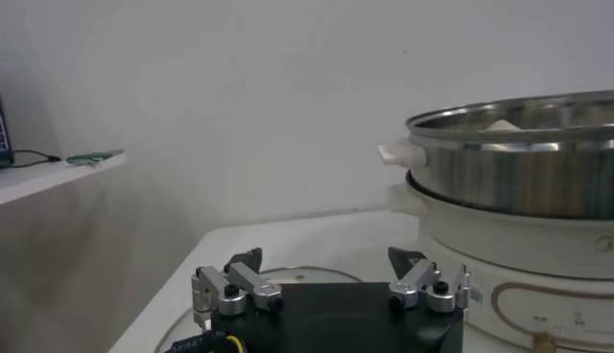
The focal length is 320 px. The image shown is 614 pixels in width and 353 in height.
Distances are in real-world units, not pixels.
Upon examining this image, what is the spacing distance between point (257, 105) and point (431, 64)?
0.36 meters

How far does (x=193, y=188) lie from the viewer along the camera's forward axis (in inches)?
28.85

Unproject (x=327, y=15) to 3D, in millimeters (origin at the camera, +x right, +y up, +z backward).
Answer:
(34, 319, -612)

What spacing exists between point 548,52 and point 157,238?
0.94 metres

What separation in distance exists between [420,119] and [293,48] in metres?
0.33

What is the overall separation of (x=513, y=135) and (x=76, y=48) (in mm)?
818

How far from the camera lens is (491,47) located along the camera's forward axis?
0.60 m

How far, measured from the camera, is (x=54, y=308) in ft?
2.80

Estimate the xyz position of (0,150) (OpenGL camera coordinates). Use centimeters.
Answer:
(-62.3, 5.9, -62.9)

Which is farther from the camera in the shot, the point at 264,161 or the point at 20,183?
the point at 264,161

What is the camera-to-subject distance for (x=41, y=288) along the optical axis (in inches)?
32.98

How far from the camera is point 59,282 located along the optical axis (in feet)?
2.72

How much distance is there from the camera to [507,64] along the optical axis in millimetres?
612

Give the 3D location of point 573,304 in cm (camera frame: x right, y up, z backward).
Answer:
(22.3, -10.6, -26.5)

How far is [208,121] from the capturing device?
688 mm

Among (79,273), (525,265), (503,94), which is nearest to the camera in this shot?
(525,265)

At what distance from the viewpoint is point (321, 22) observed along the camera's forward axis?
0.62 meters

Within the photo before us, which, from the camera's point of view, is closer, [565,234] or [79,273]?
[565,234]

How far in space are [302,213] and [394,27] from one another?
43.2 centimetres

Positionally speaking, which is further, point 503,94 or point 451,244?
point 503,94

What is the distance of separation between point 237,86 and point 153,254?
47.1cm

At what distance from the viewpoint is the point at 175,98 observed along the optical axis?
26.73 inches

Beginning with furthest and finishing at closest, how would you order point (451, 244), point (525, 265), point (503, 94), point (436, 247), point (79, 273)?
1. point (79, 273)
2. point (503, 94)
3. point (436, 247)
4. point (451, 244)
5. point (525, 265)
